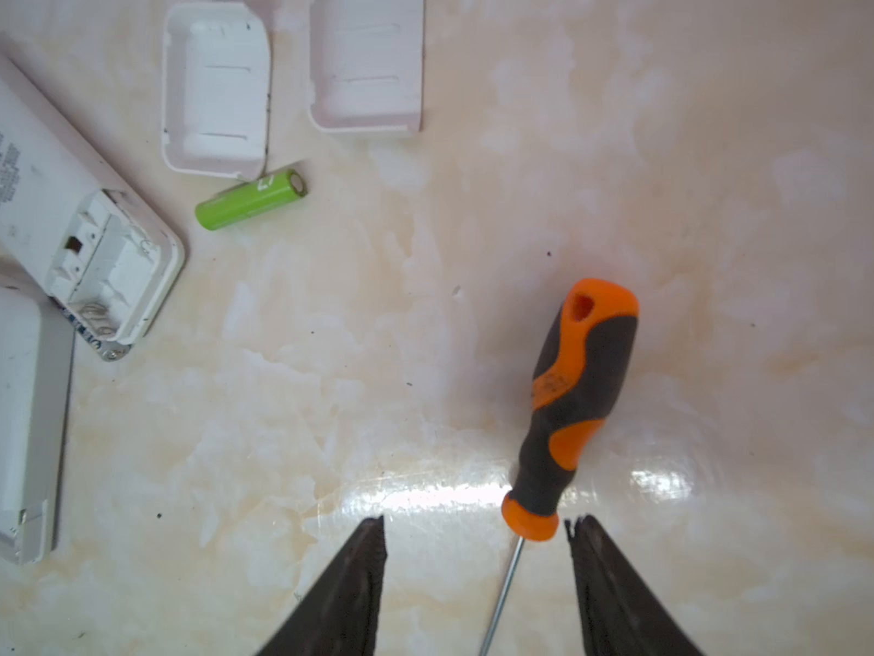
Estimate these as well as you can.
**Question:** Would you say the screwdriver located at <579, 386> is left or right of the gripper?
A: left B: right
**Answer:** B

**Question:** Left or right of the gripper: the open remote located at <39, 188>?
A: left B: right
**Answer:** A

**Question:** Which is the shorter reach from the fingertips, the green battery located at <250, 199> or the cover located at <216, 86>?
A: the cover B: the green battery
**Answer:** B

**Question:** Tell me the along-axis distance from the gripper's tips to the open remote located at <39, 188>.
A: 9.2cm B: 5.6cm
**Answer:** A

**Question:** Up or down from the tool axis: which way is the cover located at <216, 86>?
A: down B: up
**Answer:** B

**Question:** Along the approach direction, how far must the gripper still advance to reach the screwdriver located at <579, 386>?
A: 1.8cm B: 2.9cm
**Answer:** A

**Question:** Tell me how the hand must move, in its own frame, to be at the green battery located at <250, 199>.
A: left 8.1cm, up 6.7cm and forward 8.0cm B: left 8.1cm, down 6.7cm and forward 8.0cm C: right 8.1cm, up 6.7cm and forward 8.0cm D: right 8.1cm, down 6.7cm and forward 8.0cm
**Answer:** A

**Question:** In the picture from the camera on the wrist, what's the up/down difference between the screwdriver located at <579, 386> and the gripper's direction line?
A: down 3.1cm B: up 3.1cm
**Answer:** B

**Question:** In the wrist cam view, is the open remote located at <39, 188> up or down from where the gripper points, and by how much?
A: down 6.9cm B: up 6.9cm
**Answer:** B

